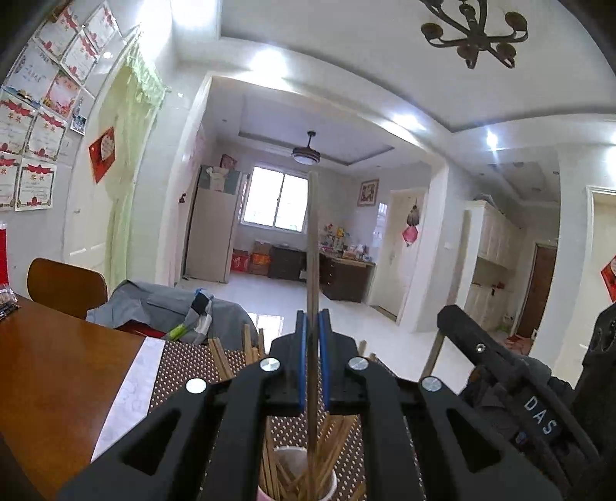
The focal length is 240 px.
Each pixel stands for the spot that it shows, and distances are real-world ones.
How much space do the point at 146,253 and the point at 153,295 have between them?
1.503 m

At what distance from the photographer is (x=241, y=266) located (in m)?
4.472

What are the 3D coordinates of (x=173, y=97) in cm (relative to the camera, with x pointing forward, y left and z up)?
(154.3, 126.5, 148.8)

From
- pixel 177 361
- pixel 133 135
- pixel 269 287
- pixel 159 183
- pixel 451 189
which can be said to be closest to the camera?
pixel 177 361

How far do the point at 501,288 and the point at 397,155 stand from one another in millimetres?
3006

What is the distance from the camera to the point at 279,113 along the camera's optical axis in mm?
2984

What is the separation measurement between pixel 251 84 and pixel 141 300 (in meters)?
2.214

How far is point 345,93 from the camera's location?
2.004m

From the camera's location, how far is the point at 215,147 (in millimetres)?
3791

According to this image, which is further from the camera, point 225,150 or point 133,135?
point 225,150

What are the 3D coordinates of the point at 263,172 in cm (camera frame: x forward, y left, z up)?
(463.6, 96.7, 178.5)

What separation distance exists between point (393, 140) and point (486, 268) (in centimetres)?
235.3

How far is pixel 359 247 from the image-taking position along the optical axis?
450.4 centimetres

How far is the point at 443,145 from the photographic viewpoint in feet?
8.133

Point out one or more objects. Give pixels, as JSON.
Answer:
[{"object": "window", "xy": [275, 199]}, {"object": "wooden worktop", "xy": [58, 366]}]

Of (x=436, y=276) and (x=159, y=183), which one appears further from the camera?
(x=436, y=276)

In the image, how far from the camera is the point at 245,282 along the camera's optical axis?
12.527 ft

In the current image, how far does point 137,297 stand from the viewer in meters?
0.543
